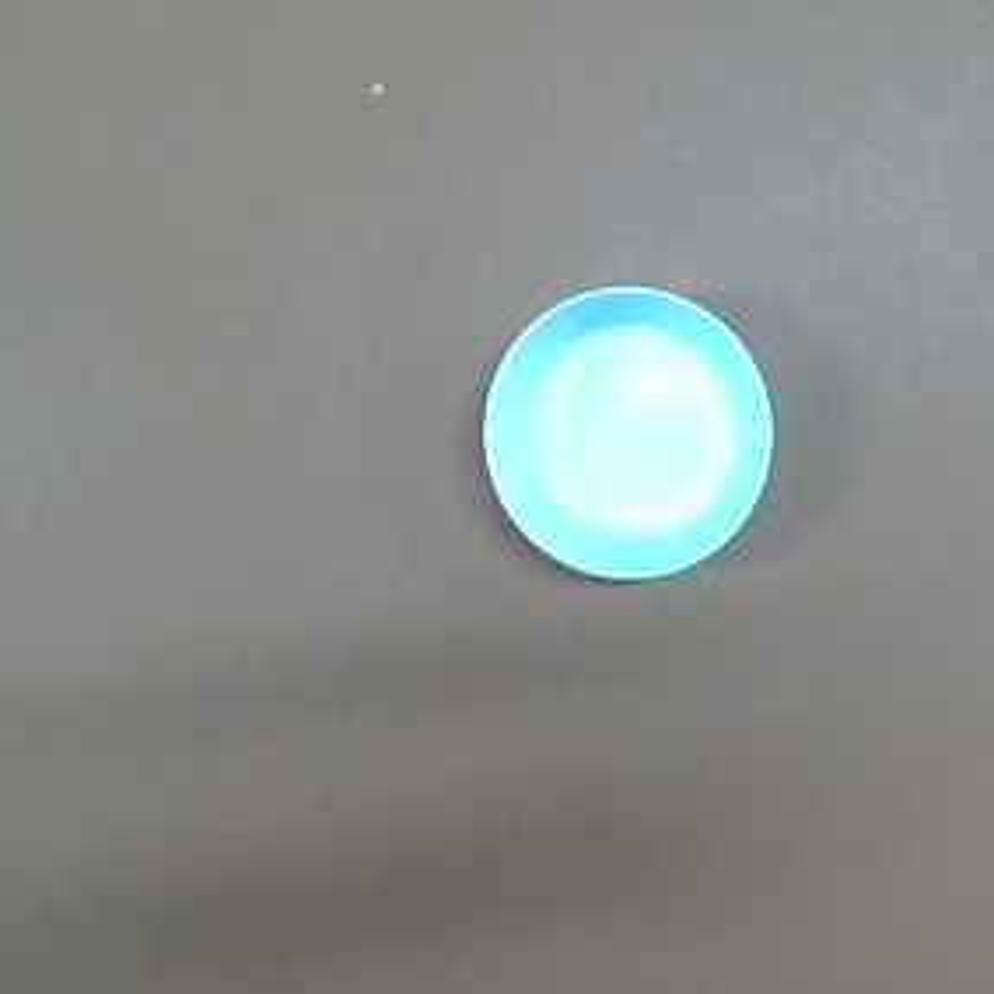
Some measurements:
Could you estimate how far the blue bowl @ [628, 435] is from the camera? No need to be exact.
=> approx. 60 cm
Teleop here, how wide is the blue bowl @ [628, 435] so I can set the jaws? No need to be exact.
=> approx. 13 cm
